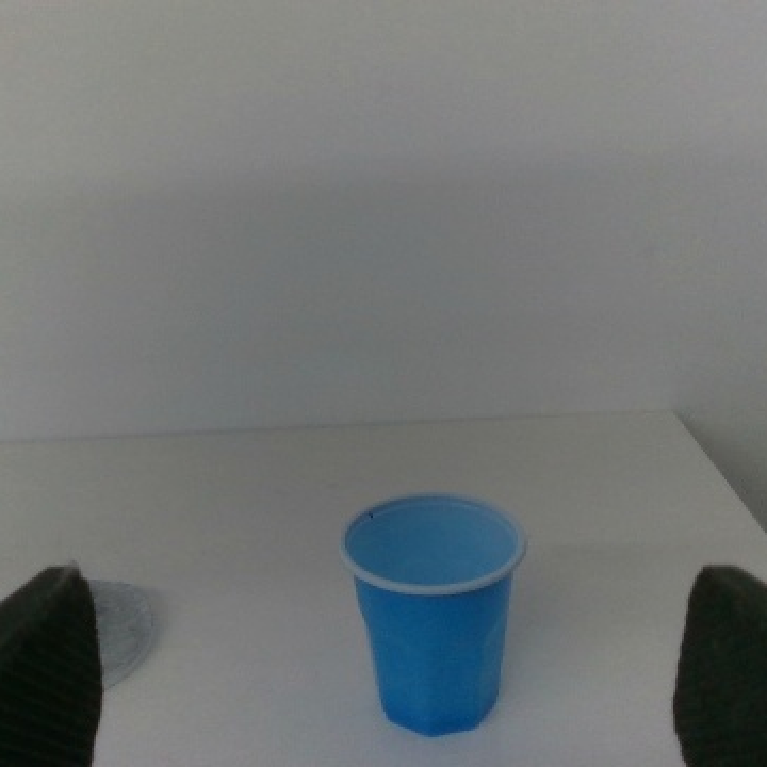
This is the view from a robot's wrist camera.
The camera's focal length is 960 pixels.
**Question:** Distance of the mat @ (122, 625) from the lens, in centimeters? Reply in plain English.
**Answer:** From where the picture was taken, the mat @ (122, 625) is about 45.2 centimeters away.

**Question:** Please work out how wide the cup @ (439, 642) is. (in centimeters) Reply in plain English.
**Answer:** The span of the cup @ (439, 642) from edge to edge is 5.7 centimeters.

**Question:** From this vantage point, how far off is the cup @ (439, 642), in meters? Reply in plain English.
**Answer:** From the lens, the cup @ (439, 642) is about 0.358 meters away.

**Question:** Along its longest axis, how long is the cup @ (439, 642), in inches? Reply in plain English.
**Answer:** The true length of the cup @ (439, 642), not its pixel size, is 3.6 inches.

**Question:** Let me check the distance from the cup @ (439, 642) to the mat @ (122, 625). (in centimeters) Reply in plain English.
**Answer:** The estimated distance from the mat @ (122, 625) to the cup @ (439, 642) is 16.8 centimeters.

